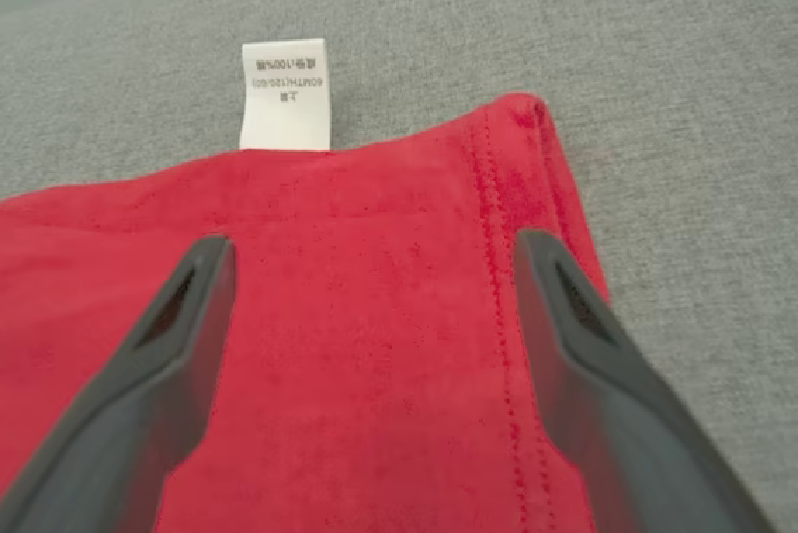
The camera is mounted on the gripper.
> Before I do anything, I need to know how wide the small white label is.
1.0 in
